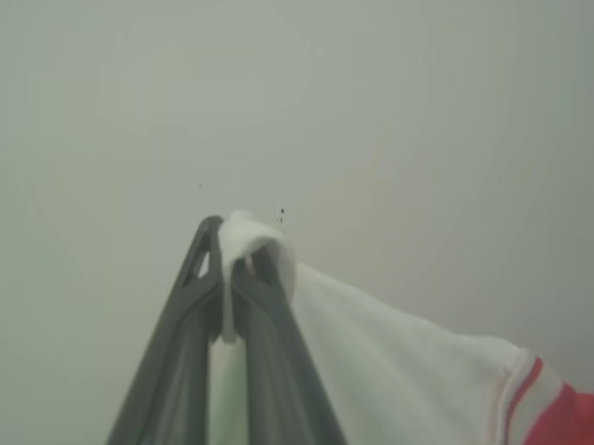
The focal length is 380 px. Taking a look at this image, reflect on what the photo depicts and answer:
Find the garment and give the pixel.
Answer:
[416, 388]

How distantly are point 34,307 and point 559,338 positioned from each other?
632mm

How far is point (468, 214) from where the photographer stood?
1.696 ft

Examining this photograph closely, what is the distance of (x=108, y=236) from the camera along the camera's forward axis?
0.39 m

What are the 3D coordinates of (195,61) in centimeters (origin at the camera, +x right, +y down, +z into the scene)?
(-11.9, -19.0, 41.9)

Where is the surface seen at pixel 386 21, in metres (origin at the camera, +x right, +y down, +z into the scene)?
(0.114, -0.256, 0.480)

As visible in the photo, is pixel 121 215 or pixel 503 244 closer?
pixel 121 215

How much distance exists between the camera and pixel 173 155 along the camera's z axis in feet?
1.37

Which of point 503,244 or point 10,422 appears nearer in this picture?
point 10,422

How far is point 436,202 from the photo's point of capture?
505 millimetres

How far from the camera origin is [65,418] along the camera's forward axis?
35.1 centimetres

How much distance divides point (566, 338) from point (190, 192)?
0.52m

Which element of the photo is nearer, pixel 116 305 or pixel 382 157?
pixel 116 305

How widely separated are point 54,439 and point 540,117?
0.69m

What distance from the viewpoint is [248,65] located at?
436mm

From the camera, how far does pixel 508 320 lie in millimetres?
509

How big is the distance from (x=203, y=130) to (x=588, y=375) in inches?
22.99

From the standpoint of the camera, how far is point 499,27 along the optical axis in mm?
515
